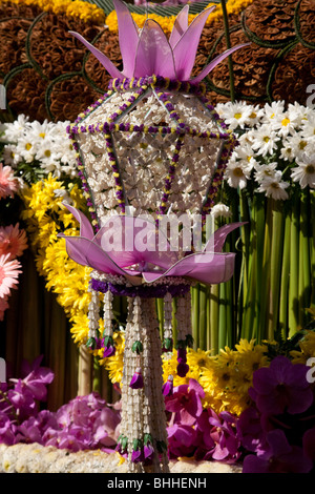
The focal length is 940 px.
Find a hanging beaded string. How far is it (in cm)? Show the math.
Pixel: (184, 332)
Endpoints: (182, 376), (185, 293)
Apparent span = √((185 − 182)² + (376 − 293)²) = 83 px
Real span ≈ 14.4 cm
Distance = focal length × real span / apparent span = 940 × 14.4 / 83 = 163.1 cm
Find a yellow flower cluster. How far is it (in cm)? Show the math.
Pixel: (54, 247)
Endpoints: (43, 180), (81, 342)
Apparent span = √((81 − 43)² + (342 − 180)²) = 166 px
Real span ≈ 37.7 cm
Distance = focal length × real span / apparent span = 940 × 37.7 / 166 = 213.5 cm
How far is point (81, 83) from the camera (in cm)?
217.1
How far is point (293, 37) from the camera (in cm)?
200.0
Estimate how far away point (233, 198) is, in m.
2.064
